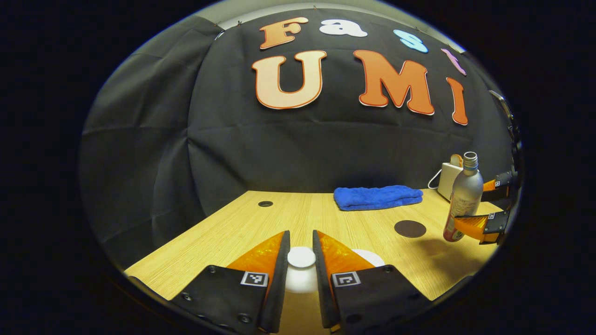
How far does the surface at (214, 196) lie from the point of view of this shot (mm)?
About 644 millimetres.

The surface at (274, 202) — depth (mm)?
Depth: 559 millimetres.

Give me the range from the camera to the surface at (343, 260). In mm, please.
It's 84 millimetres away.

